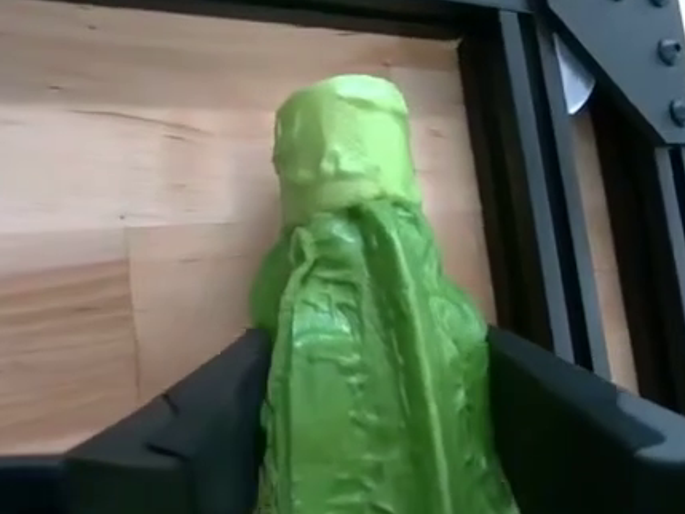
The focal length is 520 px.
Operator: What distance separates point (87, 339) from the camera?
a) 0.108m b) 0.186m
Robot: a)
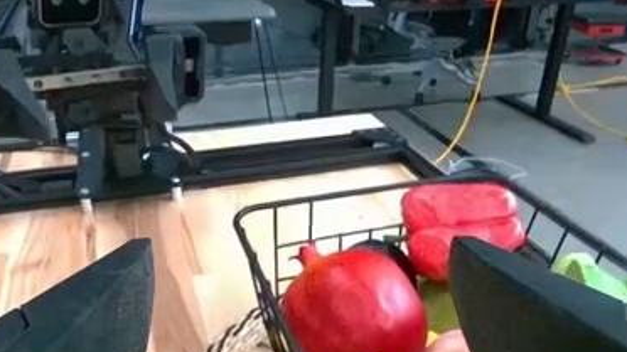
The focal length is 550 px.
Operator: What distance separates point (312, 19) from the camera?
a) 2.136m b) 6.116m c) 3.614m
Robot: c)
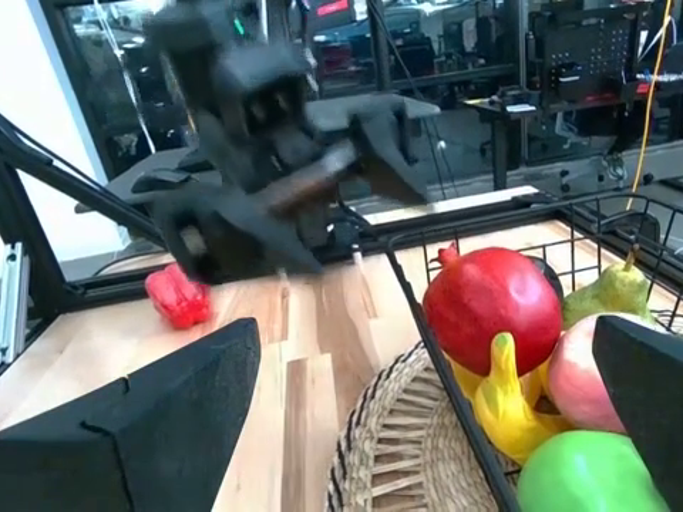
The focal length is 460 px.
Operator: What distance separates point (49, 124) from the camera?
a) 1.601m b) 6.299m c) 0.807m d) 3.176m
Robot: d)
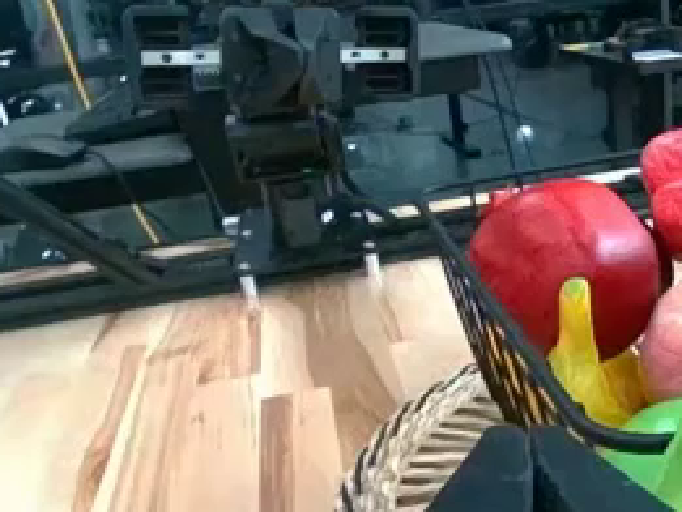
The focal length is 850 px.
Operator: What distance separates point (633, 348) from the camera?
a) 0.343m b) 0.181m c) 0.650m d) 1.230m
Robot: a)
